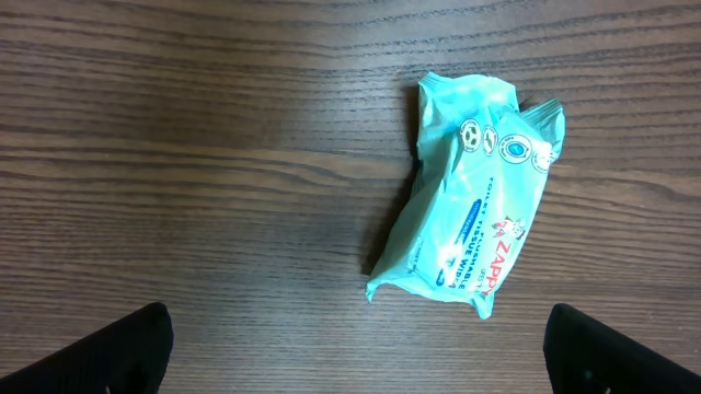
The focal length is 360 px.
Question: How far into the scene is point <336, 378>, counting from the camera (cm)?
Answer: Maybe 23 cm.

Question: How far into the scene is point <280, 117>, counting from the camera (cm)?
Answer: Maybe 18 cm.

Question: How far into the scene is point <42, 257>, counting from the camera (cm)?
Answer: Maybe 19 cm.

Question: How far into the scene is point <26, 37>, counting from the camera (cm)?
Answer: Maybe 16 cm.

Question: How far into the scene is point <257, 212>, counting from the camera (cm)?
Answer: Maybe 19 cm.

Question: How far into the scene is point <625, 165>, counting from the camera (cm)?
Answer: Maybe 21 cm.

